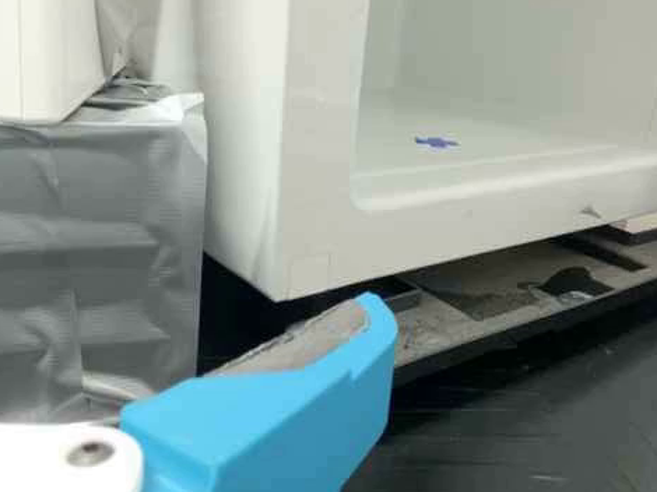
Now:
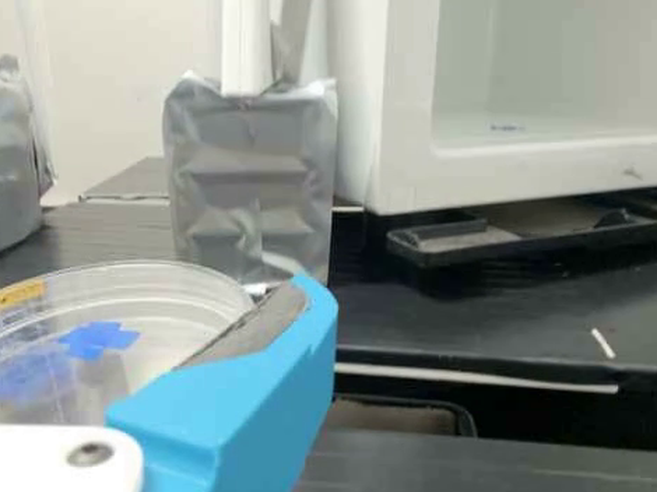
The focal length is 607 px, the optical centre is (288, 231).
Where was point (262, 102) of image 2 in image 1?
[69, 133]
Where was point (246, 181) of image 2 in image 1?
[49, 263]
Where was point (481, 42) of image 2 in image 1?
[388, 19]
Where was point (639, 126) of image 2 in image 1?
[584, 140]
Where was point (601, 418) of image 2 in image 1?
out of view
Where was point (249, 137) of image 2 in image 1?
[49, 191]
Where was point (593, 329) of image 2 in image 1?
out of view
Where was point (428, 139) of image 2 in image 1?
[348, 185]
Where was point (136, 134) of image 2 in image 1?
out of view
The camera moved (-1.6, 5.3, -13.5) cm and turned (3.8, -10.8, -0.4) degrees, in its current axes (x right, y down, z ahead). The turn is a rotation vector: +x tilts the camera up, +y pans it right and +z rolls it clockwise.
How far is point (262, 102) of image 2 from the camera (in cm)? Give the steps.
Same point in image 1: (69, 133)
Lens distortion: small
Without the rotation = (69, 133) rotated by (-3.8, 10.8, 0.4) degrees = (193, 177)
Shift in y = 177 - 102 = 75 px
Pixels from centre = 177 - 231 = -54 px
Depth = (focal length × move down - pixels from centre × move ahead) / shift = (607 × 5.3 - (-54) × (-13.5)) / 75 = (3217.1 - 729) / 75 = 2488.1 / 75 = 33.2 cm
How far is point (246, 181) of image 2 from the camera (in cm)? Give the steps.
Same point in image 1: (49, 263)
Lens distortion: small
Without the rotation = (49, 263) rotated by (-3.8, 10.8, 0.4) degrees = (172, 300)
Shift in y = 300 - 181 = 119 px
Pixels from centre = 300 - 231 = 69 px
Depth = (focal length × move down - pixels from centre × move ahead) / shift = (607 × 5.3 - 69 × (-13.5)) / 119 = (3217.1 - (-931.5)) / 119 = 4148.6 / 119 = 34.9 cm
